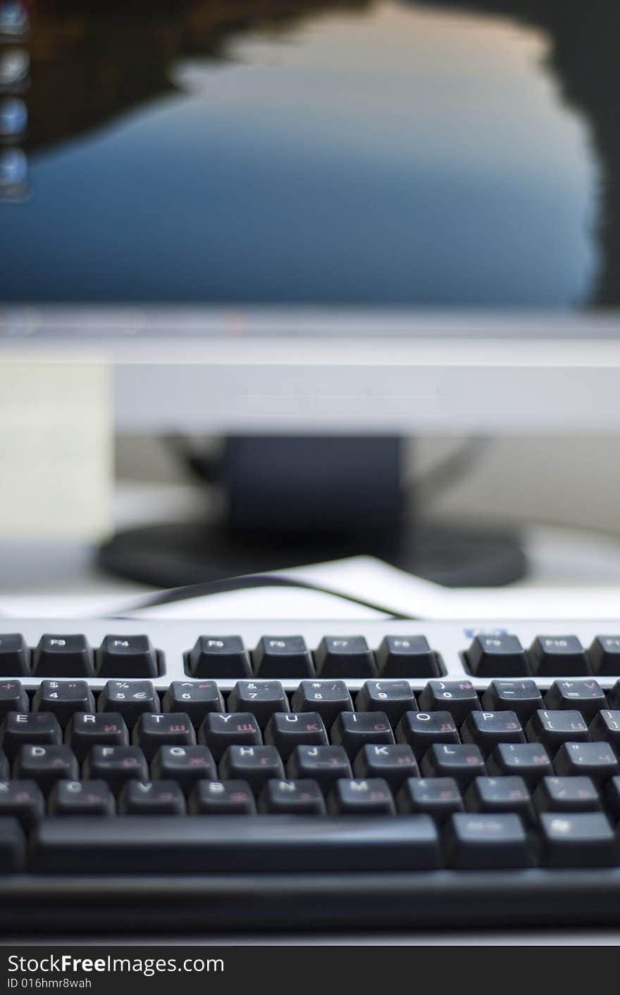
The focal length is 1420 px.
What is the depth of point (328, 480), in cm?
68.0
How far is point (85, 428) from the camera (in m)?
0.66
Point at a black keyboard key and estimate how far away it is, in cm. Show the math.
Position in the image: (235, 844)
Edge pixels: (32, 847), (439, 844)
Size in the image = sqrt((439 - 32)^2 + (847 - 844)^2) = 407 px
Actual size ≈ 11.9 cm
Depth = focal length * actual size / size in the image = 1420 * 11.9 / 407 = 41.5 cm
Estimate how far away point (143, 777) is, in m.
0.43
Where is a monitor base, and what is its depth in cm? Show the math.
Position in the image: (292, 548)
Edge pixels: (101, 552), (523, 554)
Size in the image = sqrt((523 - 101)^2 + (554 - 552)^2) = 422 px
Actual size ≈ 19.8 cm
Depth = focal length * actual size / size in the image = 1420 * 19.8 / 422 = 66.6 cm
